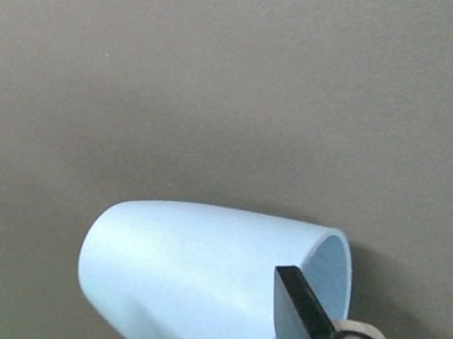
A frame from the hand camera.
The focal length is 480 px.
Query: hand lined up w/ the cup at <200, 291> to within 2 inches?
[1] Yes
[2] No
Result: 1
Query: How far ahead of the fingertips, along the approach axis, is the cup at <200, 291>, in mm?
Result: 7 millimetres
